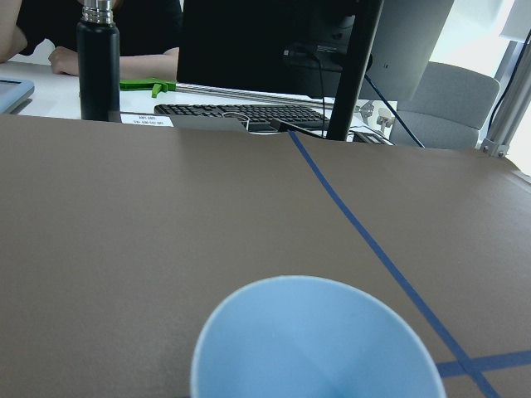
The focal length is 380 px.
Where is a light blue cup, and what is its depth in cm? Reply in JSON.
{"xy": [279, 360], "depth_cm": 19.7}
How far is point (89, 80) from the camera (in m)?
0.68
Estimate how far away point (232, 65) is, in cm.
62.3
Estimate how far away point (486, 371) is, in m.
0.25
